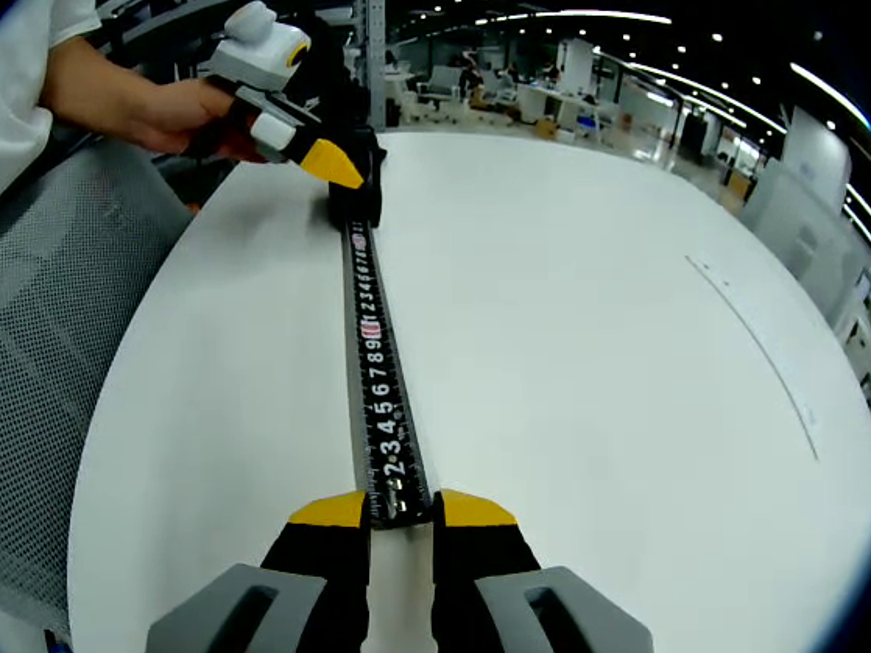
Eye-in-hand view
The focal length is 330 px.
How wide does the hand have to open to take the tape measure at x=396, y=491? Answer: Probably around 2.5 centimetres.
